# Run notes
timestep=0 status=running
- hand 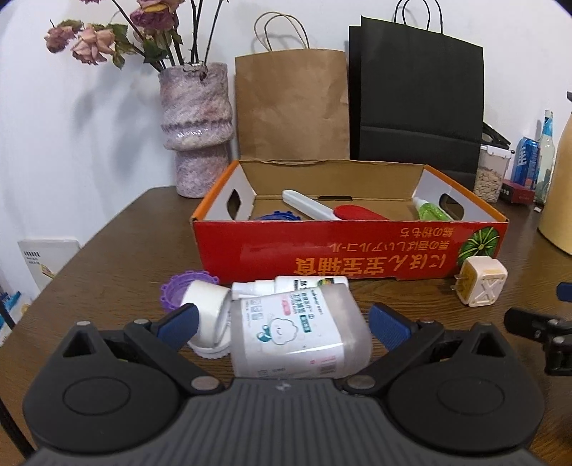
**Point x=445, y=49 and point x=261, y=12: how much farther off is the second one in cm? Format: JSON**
{"estimate_cm": 7.0}

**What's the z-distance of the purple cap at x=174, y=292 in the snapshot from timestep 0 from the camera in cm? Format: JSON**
{"estimate_cm": 21.8}

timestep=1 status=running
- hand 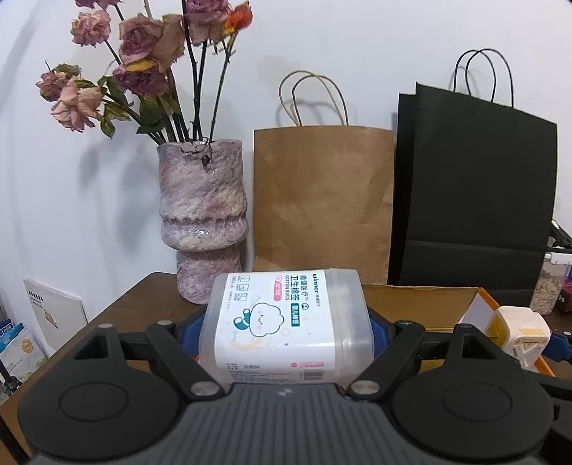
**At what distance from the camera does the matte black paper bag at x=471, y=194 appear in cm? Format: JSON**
{"estimate_cm": 29.6}

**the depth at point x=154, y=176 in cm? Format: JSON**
{"estimate_cm": 48.5}

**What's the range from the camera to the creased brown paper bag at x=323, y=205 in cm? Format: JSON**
{"estimate_cm": 37.6}

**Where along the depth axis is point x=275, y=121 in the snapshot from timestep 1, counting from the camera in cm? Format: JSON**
{"estimate_cm": 42.1}

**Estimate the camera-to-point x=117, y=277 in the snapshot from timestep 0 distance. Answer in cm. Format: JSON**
{"estimate_cm": 26.7}

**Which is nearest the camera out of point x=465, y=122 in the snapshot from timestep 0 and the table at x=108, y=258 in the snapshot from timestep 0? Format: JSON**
{"estimate": "table at x=108, y=258 in the snapshot from timestep 0"}

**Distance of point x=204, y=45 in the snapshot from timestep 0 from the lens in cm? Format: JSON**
{"estimate_cm": 42.4}

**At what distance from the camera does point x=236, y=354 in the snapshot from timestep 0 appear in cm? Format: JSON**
{"estimate_cm": 14.5}

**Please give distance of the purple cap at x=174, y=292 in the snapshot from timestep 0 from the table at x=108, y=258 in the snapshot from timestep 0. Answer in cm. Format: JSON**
{"estimate_cm": 16.3}

